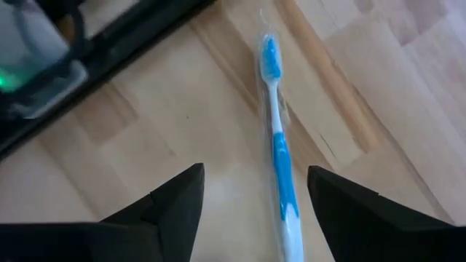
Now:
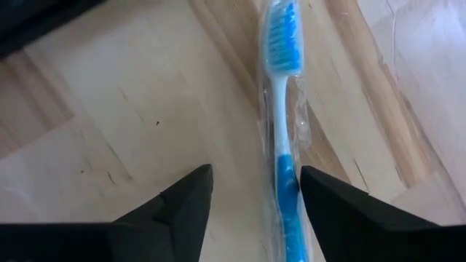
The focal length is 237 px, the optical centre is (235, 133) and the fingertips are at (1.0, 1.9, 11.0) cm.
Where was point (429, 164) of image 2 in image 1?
[379, 134]
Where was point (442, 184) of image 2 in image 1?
[391, 148]
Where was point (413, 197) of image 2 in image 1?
[370, 159]
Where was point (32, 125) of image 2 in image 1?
[115, 125]
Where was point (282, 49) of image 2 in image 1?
[271, 64]
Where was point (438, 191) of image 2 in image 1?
[389, 153]
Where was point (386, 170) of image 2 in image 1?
[346, 141]
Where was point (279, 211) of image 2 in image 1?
[273, 169]
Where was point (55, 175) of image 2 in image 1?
[131, 153]
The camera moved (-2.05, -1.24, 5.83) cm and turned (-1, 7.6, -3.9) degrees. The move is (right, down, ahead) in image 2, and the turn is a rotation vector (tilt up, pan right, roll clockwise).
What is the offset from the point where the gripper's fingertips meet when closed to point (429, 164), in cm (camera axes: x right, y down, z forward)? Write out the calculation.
In image 1: (379, 134)
Lens distortion: small
Without the rotation = (379, 134) rotated by (1, -7.6, 3.9) degrees = (339, 138)
Shift in x = 339 − 429 = -90 px
Pixels from centre = 339 − 235 = 104 px
Depth = (focal length × move right − pixels from centre × move ahead) / shift = (237 × (-2.05) − 104 × 5.83) / (-90) = (-485.85 − 606.32) / (-90) = -1092.17 / (-90) = 12.1 cm
Right of the camera ≈ 10.1 cm
Down from the camera ≈ 1.6 cm
From the fingertips = (right, down, depth) − fingertips = (10.1, 1.6, 12.1) − (1.0, 1.9, 11.0) = (9.1, -0.3, 1.1) cm
Would the fingertips close on that exact spot? no
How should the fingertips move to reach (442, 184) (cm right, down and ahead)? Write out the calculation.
In image 1: (391, 148)
Lens distortion: small
Without the rotation = (391, 148) rotated by (1, -7.6, 3.9) degrees = (348, 152)
Shift in x = 348 − 442 = -94 px
Pixels from centre = 348 − 235 = 113 px
Depth = (focal length × move right − pixels from centre × move ahead) / shift = (237 × (-2.05) − 113 × 5.83) / (-94) = (-485.85 − 658.79) / (-94) = -1144.64 / (-94) = 12.2 cm
Right of the camera ≈ 10.8 cm
Down from the camera ≈ 2.7 cm
From the fingertips = (right, down, depth) − fingertips = (10.8, 2.7, 12.2) − (1.0, 1.9, 11.0) = (9.8, 0.8, 1.2) cm
Would the fingertips close on that exact spot? no
